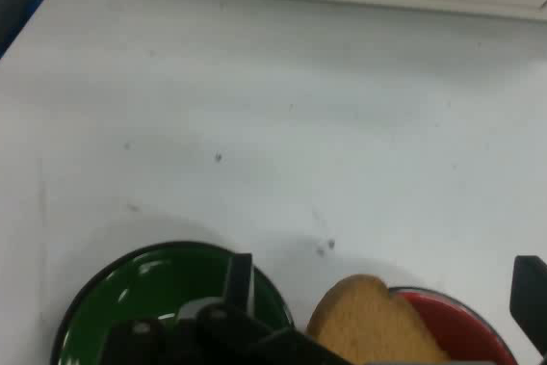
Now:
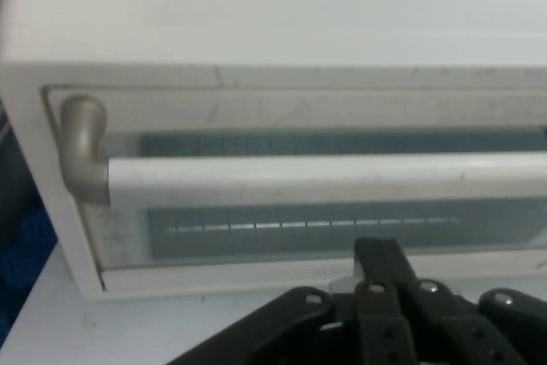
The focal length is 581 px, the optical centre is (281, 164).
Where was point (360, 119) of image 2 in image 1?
out of view
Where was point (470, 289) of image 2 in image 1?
[474, 27]
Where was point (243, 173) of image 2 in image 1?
out of view
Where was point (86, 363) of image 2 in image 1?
[113, 37]
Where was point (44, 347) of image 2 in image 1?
[75, 20]
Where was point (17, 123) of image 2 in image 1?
out of view
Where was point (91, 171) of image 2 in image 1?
out of view
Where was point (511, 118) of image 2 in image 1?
out of view
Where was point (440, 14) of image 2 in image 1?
out of view
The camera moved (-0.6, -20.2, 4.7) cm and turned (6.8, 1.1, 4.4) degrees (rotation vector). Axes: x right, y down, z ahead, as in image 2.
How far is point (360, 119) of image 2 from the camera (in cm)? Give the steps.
Match in image 1: out of view, so can't triangulate
Estimated depth ≈ 31.7 cm
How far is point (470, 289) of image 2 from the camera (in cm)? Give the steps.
Match in image 1: (474, 27)
Lens distortion: small
Corrected for the turn = (474, 27) rotated by (-6.8, -1.1, -4.4) degrees = (450, 85)
Parallax in y = 85 − 289 = -204 px
Pixels from centre = 85 − 164 = -79 px
Depth = (focal length × move down − pixels from centre × move ahead) / parallax = (581 × (-20.2) − (-79) × 4.7) / (-204) = (-11736.2 − (-371.3)) / (-204) = -11364.9 / (-204) = 55.7 cm
